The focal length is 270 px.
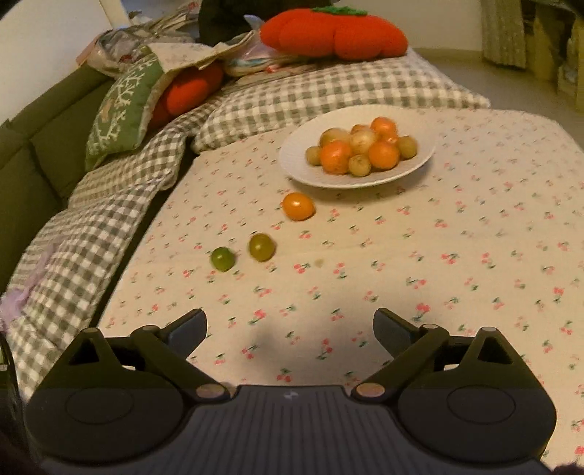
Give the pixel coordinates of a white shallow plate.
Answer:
(292,160)

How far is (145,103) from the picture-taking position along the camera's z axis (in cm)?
50.8

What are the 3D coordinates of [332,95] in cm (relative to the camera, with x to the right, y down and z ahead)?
(7.8, -28.1, 43.7)

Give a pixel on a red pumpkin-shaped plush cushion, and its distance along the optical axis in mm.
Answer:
(334, 35), 430 mm

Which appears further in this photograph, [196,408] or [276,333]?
[276,333]

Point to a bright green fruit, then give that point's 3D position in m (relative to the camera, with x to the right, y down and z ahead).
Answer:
[222, 258], at (-0.075, 0.011, 0.296)

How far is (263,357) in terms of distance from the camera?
225 millimetres

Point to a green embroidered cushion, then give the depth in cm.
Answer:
(123,106), 48.7 cm

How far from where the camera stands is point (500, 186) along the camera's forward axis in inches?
10.04

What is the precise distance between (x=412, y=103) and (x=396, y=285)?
36.3 cm

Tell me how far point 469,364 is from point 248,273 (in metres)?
0.25

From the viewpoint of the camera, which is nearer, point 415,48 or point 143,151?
point 143,151

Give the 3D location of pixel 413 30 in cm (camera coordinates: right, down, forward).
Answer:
(98.1, -173.0, 146.1)

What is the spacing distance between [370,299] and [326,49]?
1.699ft

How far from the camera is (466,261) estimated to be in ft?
0.71

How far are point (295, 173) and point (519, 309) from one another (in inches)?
11.10

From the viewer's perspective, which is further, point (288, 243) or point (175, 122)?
point (175, 122)

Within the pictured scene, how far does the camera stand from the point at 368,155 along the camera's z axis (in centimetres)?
29.2

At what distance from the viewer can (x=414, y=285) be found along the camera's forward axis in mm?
222

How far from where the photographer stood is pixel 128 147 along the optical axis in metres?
0.52

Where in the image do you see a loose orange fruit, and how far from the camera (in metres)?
(298, 206), 0.305 metres

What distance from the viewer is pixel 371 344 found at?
0.667 ft

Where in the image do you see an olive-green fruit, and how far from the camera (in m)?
(261, 246), 0.286 m
